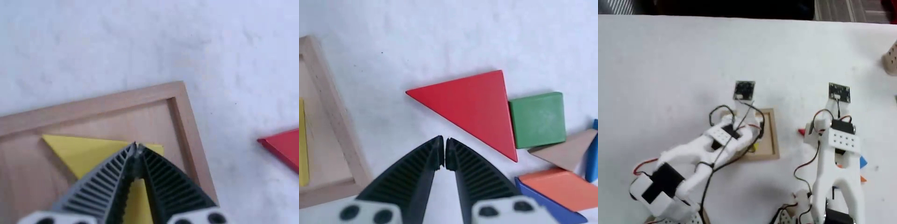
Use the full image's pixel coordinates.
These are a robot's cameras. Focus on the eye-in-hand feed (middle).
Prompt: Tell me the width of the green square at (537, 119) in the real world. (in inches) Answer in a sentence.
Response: Width-wise, the green square at (537, 119) comes in at 1.4 in.

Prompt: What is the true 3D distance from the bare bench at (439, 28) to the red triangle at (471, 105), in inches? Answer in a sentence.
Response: The Euclidean distance from the bare bench at (439, 28) to the red triangle at (471, 105) measures 2.4 in.

